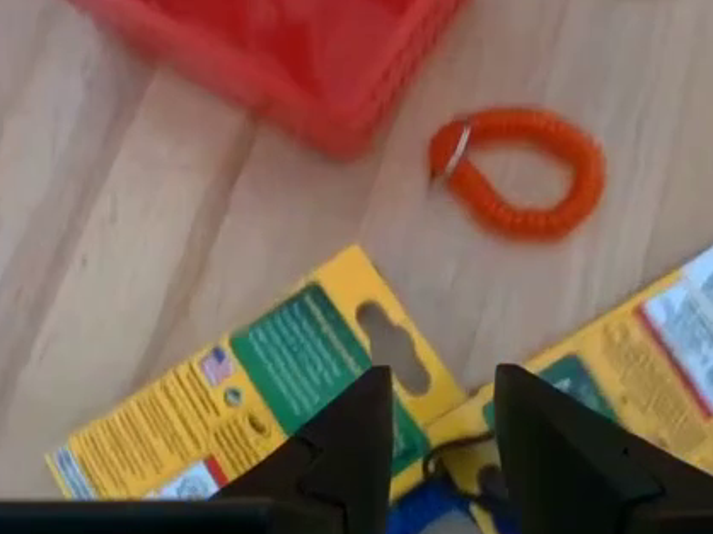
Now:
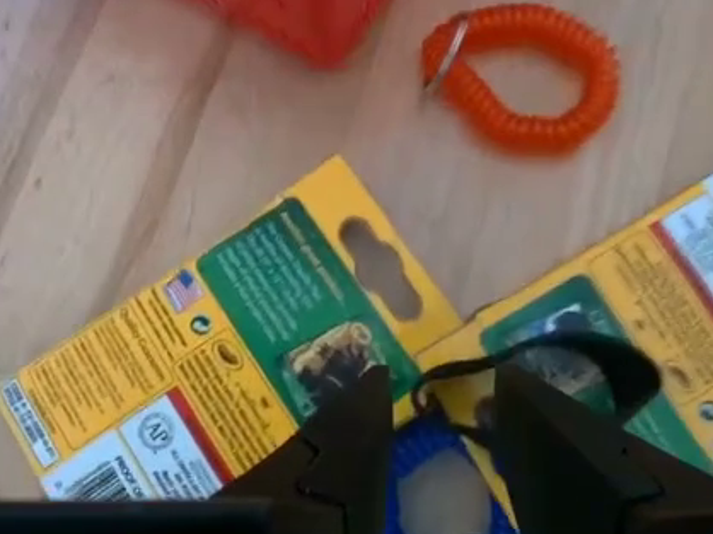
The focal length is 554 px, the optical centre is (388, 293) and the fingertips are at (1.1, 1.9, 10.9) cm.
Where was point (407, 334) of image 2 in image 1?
[417, 407]
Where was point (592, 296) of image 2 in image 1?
[582, 372]
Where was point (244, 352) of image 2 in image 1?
[272, 422]
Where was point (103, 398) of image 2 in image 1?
[145, 464]
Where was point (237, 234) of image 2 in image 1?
[267, 315]
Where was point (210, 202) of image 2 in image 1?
[239, 282]
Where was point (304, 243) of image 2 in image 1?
[325, 323]
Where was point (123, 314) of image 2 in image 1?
[163, 387]
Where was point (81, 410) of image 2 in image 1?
[125, 475]
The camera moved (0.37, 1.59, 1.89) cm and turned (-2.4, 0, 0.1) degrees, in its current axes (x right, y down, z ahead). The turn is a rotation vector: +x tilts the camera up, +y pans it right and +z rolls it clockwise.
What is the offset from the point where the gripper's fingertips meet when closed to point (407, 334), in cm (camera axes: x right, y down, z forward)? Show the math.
Same point in image 1: (417, 407)
Lens distortion: small
Corrected for the turn = (417, 407) rotated by (2.4, 0, -0.1) degrees = (417, 383)
Shift in y = 383 − 334 = 49 px
Pixels from centre = 383 − 293 = 90 px
Depth = (focal length × move down − pixels from centre × move ahead) ÷ shift = (554 × 1.59 − 90 × 1.89) ÷ 49 = (880.86 − 170.1) ÷ 49 = 710.76 ÷ 49 = 14.5 cm
Right of the camera = (x − centre x) × depth ÷ focal length = (407 − 388) × 14.5 ÷ 554 = 0.5 cm
Down from the camera = (y − centre y) × depth ÷ focal length = (334 − 293) × 14.5 ÷ 554 = 1.1 cm
Offset = (right, down, depth) − fingertips = (0.5, 1.1, 14.5) − (1.1, 1.9, 10.9) = (-0.6, -0.8, 3.6) cm
Between the fingers? no
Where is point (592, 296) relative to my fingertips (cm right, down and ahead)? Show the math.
Same point in image 1: (582, 372)
Lens distortion: small
Corrected for the turn = (582, 372) rotated by (2.4, 0, -0.1) degrees = (581, 348)
Shift in y = 348 − 296 = 52 px
Pixels from centre = 348 − 293 = 55 px
Depth = (focal length × move down − pixels from centre × move ahead) ÷ shift = (554 × 1.59 − 55 × 1.89) ÷ 52 = (880.86 − 103.95) ÷ 52 = 776.91 ÷ 52 = 14.9 cm
Right of the camera = (x − centre x) × depth ÷ focal length = (592 − 388) × 14.9 ÷ 554 = 5.5 cm
Down from the camera = (y − centre y) × depth ÷ focal length = (296 − 293) × 14.9 ÷ 554 = 0.1 cm
Offset = (right, down, depth) − fingertips = (5.5, 0.1, 14.9) − (1.1, 1.9, 10.9) = (4.4, -1.8, 4.0) cm
Between the fingers? no
